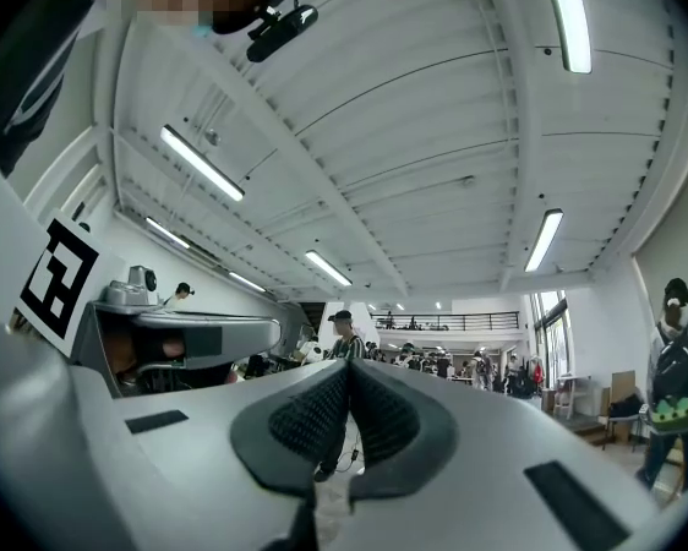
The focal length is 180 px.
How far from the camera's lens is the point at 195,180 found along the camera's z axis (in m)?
2.409

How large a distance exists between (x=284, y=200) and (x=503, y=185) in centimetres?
285.8

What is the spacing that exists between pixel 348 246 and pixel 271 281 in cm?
329.0

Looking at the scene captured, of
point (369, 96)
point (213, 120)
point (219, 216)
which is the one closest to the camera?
point (369, 96)

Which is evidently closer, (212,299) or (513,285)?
(513,285)

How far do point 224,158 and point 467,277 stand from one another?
464.9 centimetres

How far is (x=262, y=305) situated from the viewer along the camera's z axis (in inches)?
234.62

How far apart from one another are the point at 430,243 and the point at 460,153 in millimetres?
1507

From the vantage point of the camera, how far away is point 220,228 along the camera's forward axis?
3.613 meters

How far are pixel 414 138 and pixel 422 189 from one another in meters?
0.620

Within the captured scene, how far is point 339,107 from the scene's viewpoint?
1.300 m

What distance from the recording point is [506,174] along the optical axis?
140.6 centimetres

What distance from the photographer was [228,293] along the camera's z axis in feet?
17.107

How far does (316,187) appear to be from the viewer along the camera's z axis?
6.754 feet

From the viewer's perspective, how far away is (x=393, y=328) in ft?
21.574

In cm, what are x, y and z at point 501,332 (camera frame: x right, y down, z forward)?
(529.5, 199.6, 498.4)

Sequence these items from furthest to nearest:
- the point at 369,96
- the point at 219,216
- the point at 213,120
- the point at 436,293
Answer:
the point at 436,293, the point at 219,216, the point at 213,120, the point at 369,96

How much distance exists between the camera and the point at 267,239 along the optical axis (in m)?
3.665

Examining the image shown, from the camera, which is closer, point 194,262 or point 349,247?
point 349,247

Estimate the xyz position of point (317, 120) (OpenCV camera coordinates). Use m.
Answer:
(-0.265, -1.491, 1.446)

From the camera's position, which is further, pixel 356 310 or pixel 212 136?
pixel 356 310

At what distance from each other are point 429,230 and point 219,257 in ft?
17.032

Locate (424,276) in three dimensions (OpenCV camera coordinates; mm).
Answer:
(1684, 22, 3689)
